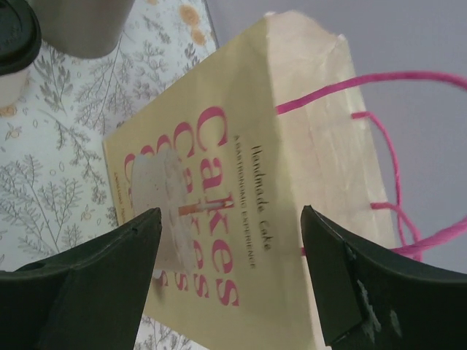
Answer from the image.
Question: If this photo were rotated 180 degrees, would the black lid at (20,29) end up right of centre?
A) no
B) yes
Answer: B

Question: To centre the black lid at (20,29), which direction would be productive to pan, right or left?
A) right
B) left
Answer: B

